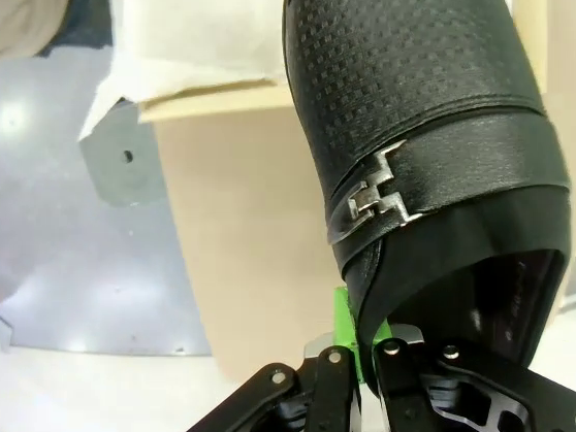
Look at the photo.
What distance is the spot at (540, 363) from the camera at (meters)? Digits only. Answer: 1.373
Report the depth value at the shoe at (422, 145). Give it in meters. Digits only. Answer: 0.098
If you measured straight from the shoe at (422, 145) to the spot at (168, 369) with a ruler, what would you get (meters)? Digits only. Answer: 2.018
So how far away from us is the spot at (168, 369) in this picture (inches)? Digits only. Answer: 71.2
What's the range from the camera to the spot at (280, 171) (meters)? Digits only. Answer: 0.426
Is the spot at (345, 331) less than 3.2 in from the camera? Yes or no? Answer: no
